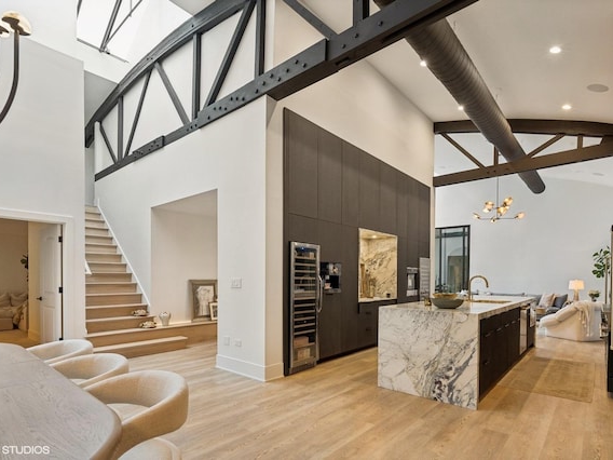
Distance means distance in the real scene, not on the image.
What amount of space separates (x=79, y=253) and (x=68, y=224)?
0.45m

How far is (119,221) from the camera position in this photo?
8192mm

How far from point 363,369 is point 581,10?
4.66 meters

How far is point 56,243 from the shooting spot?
5.81 metres

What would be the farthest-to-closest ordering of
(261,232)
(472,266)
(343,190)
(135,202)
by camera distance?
(472,266), (135,202), (343,190), (261,232)

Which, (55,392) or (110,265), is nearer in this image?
(55,392)

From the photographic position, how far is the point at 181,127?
6.38 meters

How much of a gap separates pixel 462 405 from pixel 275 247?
2580mm

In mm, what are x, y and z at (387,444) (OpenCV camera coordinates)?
(609, 1604, 3004)

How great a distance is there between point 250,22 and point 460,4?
3.07 metres

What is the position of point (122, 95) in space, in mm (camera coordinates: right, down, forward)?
(-3964, -2893, 8621)

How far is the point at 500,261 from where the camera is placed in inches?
492

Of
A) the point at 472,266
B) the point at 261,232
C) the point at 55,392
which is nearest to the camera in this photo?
the point at 55,392

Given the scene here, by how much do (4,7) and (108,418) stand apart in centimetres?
653

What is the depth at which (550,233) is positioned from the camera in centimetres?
1165

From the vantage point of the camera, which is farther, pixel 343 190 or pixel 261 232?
pixel 343 190

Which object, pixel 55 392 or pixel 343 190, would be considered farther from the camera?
pixel 343 190

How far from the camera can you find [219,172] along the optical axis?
5524mm

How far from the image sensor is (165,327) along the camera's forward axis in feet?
21.8

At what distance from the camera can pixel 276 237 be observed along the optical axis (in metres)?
4.89

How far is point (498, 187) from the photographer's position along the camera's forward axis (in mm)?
12697

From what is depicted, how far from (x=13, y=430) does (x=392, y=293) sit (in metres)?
6.60

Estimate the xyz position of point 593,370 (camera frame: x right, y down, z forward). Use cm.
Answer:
(381, 187, 535)
